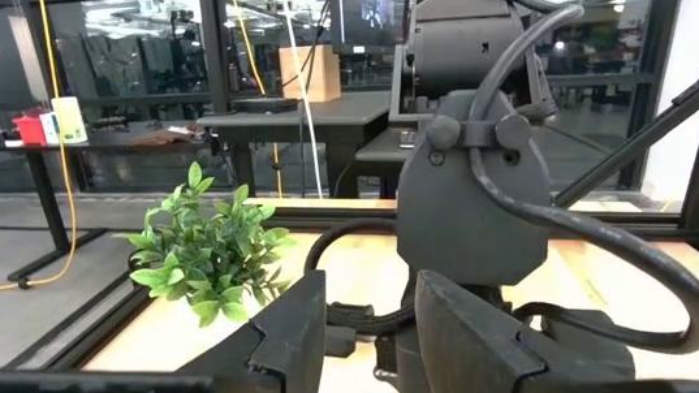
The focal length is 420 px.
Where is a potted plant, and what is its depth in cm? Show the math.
Pixel: (202, 257)
Edge pixels: (168, 298), (259, 205)
Size in pixels = √((259 − 168)² + (298 − 205)²) = 130 px
Physical size ≈ 12.1 cm
Distance from the camera = focal length × physical size ÷ size in pixels = 420 × 12.1 ÷ 130 = 39.1 cm
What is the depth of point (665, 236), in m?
0.610
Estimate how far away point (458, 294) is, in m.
0.089
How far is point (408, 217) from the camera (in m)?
0.183
